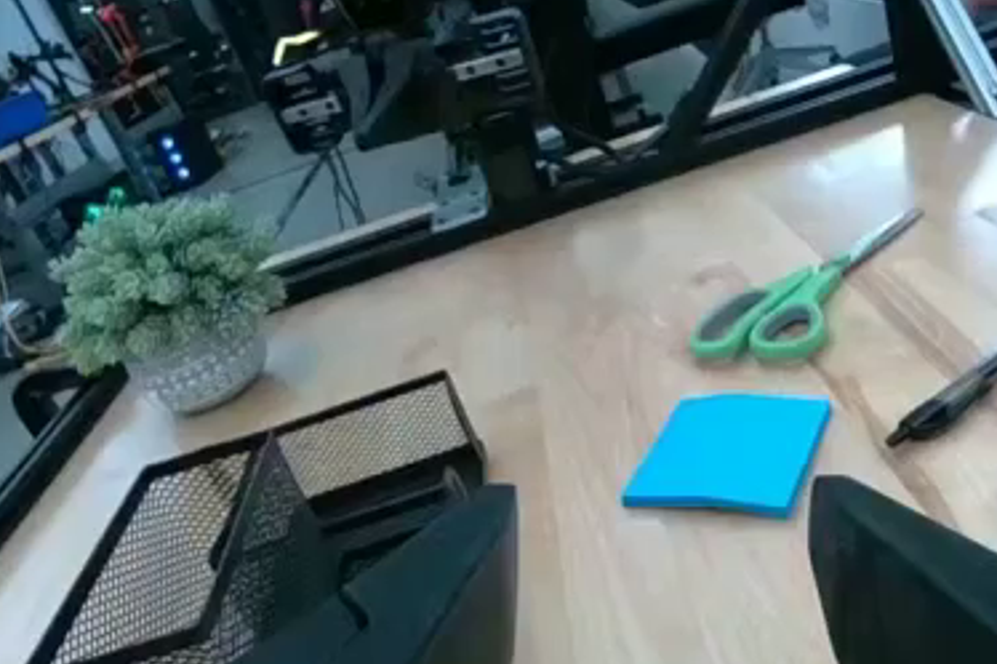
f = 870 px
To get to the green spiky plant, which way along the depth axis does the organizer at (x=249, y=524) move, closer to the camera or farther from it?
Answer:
Farther.
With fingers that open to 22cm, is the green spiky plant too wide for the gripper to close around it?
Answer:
No.
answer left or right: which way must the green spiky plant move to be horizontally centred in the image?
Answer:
Right.
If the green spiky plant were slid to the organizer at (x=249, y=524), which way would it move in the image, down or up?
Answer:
Down.
